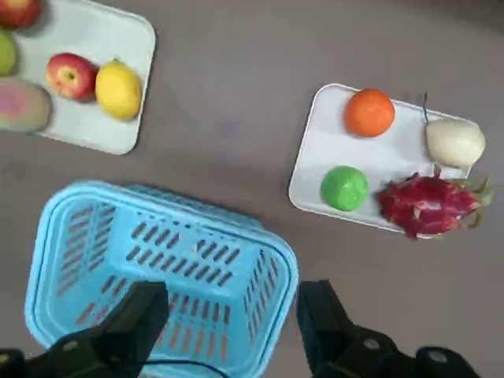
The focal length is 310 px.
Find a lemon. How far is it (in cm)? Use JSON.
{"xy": [118, 90], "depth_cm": 43.9}
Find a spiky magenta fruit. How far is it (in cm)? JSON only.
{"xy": [424, 205], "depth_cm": 47.3}
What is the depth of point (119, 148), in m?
0.513
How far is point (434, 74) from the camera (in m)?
0.510
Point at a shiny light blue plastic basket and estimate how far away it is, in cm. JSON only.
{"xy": [107, 236], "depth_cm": 52.0}
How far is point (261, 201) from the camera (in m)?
0.546
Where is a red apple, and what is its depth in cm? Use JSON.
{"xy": [71, 74], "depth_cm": 43.9}
